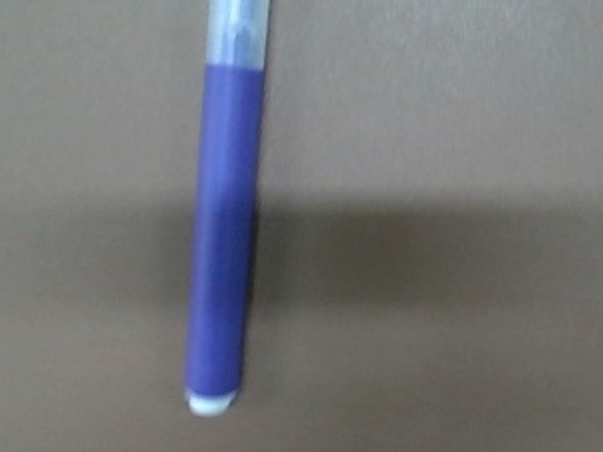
**distance from camera to the purple pen at pixel [223, 232]? Use mm.**
211 millimeters

**distance from camera to the spot at [239, 409]? Use mm.**
228 millimeters

**distance from camera to the spot at [12, 100]? Use mm.**
220 millimeters

